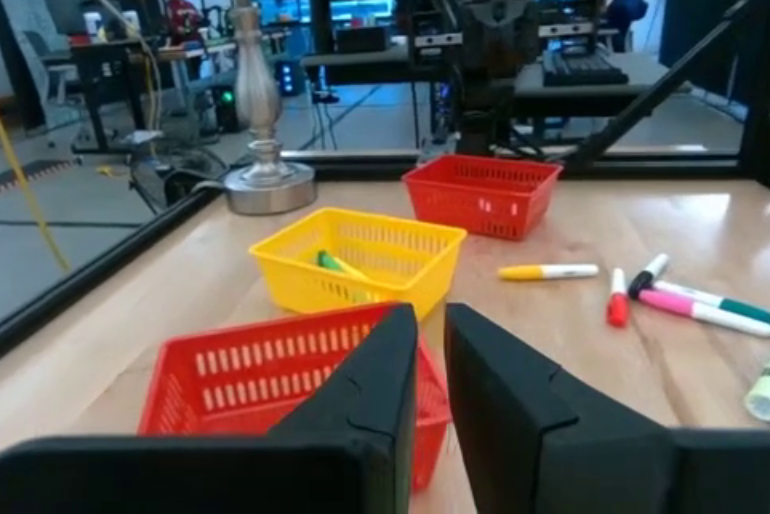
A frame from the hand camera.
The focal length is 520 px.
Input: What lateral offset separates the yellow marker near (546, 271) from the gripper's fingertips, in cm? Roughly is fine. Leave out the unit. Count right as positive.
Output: +15
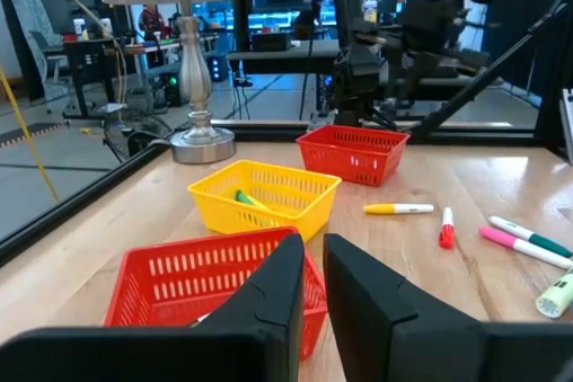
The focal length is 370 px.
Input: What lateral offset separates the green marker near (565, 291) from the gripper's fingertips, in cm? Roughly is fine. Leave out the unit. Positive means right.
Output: +24
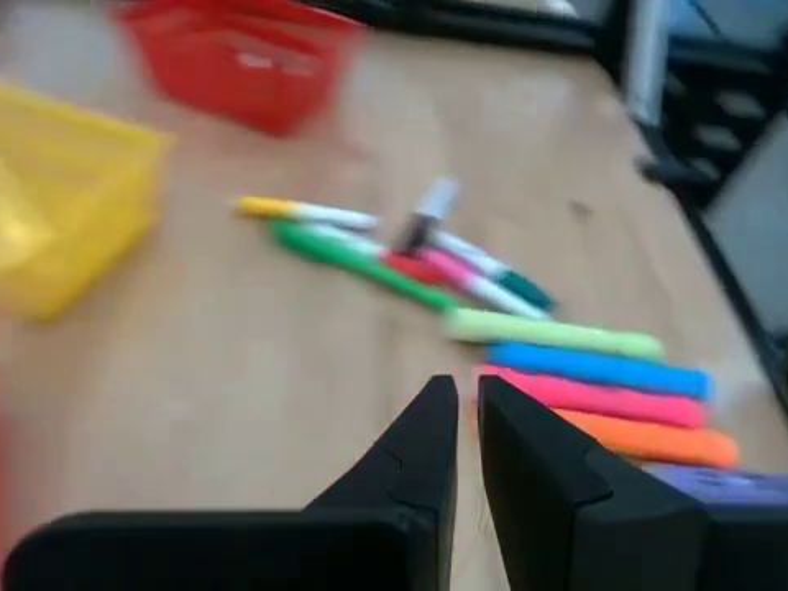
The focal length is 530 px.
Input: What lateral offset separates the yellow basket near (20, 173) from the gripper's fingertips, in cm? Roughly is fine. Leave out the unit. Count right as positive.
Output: -26
